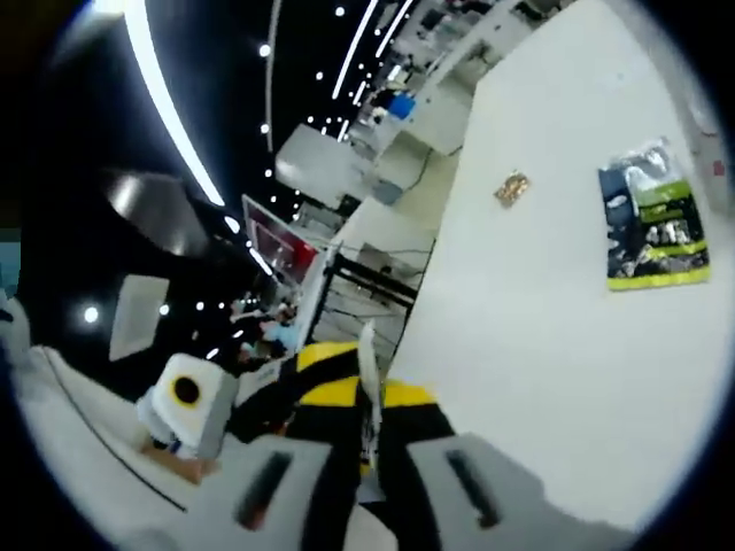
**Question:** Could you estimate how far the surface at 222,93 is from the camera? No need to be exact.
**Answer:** Close to 184 cm.

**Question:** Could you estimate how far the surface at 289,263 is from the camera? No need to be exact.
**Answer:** Close to 68 cm.

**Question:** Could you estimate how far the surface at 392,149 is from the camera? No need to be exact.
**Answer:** Close to 334 cm.

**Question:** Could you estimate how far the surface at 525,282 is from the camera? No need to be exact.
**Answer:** Close to 24 cm.

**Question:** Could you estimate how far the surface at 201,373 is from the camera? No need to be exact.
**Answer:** Close to 15 cm.

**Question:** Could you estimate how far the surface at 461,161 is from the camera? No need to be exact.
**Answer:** Close to 55 cm.

